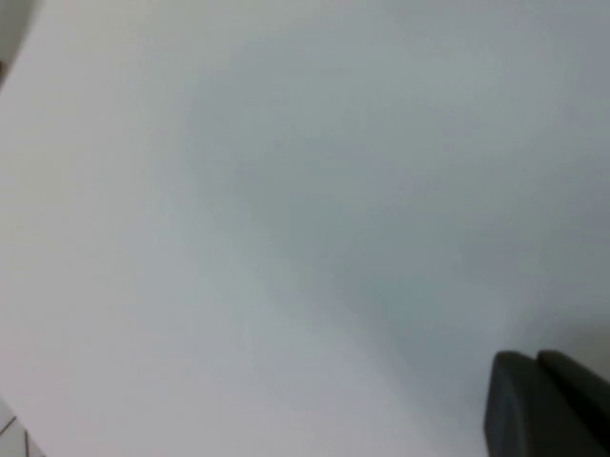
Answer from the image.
How far away does the surface at x=532, y=365 sit from the point where this was shot?
[a] 10.9 cm
[b] 4.2 cm
[c] 6.7 cm
[d] 2.6 cm
[a]

i need the depth for the surface at x=577, y=424
[a] 18.6 cm
[b] 8.8 cm
[b]

how far away is the surface at x=528, y=393 from the camera in this shot
[a] 45.5 cm
[b] 21.0 cm
[c] 9.7 cm
[c]

If you measured straight from the surface at x=528, y=393 to the surface at x=552, y=404 with a ruler, what would you get?
0.4 cm

I need the actual distance from the surface at x=500, y=444 to the surface at x=552, y=379, not the on-screen one.
1.6 cm

Tell me the distance between the camera and the surface at x=580, y=369.
[a] 19.9 cm
[b] 5.7 cm
[c] 37.4 cm
[d] 10.6 cm
[d]

